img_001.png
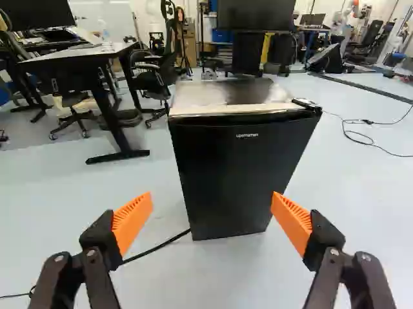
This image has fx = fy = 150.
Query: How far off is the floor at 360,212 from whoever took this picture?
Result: ~110.2cm
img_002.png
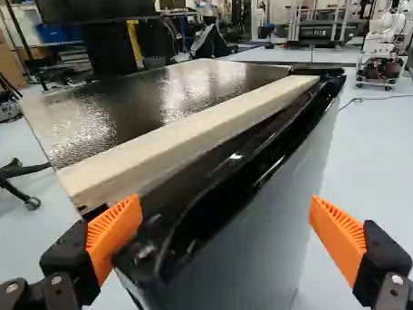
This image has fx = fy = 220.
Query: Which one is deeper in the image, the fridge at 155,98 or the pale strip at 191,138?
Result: The fridge
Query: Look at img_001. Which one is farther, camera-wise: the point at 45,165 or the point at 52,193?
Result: The point at 45,165
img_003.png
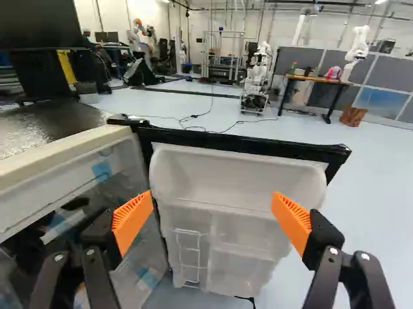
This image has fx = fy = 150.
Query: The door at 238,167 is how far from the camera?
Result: ~35.9cm
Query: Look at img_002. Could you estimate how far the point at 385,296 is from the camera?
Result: ~8.9cm
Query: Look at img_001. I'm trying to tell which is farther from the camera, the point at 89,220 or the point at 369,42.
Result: The point at 369,42
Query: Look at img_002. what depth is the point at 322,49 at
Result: ~530.7cm
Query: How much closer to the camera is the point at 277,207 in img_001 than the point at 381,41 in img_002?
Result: 216.7cm
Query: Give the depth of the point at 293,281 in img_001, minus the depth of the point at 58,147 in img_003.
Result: 50.7cm
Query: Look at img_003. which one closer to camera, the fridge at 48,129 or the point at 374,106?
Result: The fridge at 48,129
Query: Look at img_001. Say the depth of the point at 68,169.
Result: ~140.5cm
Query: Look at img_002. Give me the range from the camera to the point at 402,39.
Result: ~226.5cm
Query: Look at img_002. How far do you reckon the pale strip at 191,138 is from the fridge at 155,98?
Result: ~16.2cm
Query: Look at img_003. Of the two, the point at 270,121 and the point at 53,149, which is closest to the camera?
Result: The point at 53,149
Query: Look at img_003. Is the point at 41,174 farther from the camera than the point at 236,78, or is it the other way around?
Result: The point at 236,78
